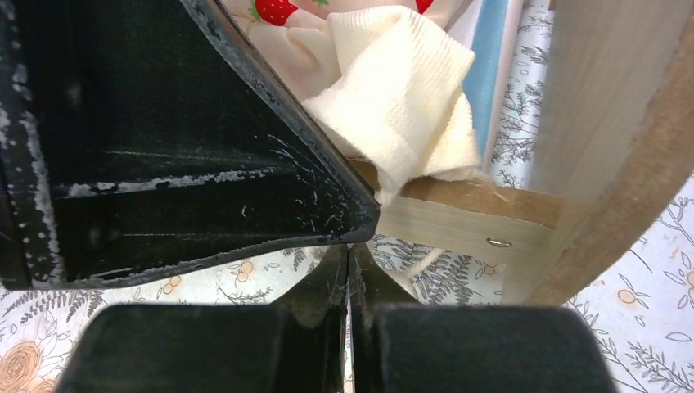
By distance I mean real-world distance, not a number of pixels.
Based on this photo, what's the distance between the spot at column 538, row 107 and the spot at column 250, row 19? 9.5 inches
For this image, determine the depth of the spot at column 250, row 19. 6.0 inches
which of the spot at column 467, row 124 and the spot at column 611, row 111 does the camera see from farther away the spot at column 467, row 124
How far are the spot at column 224, row 30 and the spot at column 357, row 31 from each other? 2.0 inches
What distance separates the spot at column 224, row 30 from the camera? 2.6 inches
What's the range from the camera to the spot at column 538, row 107? 11.5 inches
From the camera, how far is the spot at column 357, row 31? 4.1 inches
Depth to the spot at column 348, row 146, please. 3.9 inches
